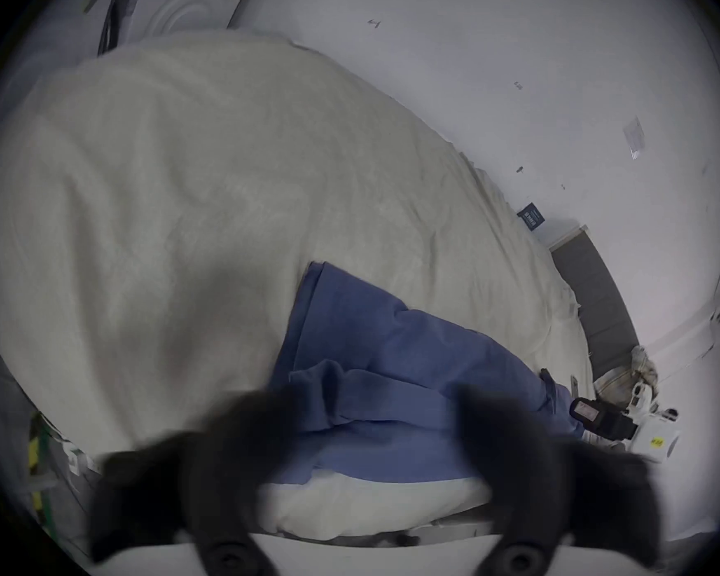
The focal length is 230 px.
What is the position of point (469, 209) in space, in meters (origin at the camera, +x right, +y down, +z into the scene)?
(0.253, -0.182, 0.486)

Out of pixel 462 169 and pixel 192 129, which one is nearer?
pixel 192 129

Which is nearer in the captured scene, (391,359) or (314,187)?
(391,359)

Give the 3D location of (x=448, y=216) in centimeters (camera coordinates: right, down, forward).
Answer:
(16.0, -13.0, 39.1)

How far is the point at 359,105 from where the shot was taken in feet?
1.454

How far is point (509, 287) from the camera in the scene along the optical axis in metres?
0.431

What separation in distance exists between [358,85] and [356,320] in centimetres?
78.3

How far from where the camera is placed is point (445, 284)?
0.286 meters

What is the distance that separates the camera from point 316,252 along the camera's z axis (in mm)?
197

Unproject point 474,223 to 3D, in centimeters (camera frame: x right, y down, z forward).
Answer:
(25.1, -14.2, 46.2)

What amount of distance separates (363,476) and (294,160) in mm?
295

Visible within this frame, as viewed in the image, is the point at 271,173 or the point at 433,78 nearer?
the point at 271,173

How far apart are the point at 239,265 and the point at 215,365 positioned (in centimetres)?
7.1

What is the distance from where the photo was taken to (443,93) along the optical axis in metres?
0.744

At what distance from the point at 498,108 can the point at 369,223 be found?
106.2cm

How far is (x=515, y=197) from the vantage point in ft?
3.429

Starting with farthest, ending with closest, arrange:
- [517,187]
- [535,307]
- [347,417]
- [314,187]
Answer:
[517,187] → [535,307] → [314,187] → [347,417]

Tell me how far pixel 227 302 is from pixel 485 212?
640mm

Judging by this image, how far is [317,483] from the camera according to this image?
11.9 cm

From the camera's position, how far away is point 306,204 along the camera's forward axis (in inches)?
8.37

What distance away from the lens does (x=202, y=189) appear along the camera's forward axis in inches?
6.21

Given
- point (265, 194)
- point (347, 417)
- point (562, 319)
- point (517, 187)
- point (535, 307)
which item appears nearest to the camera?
point (347, 417)

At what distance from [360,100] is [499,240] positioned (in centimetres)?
50.6
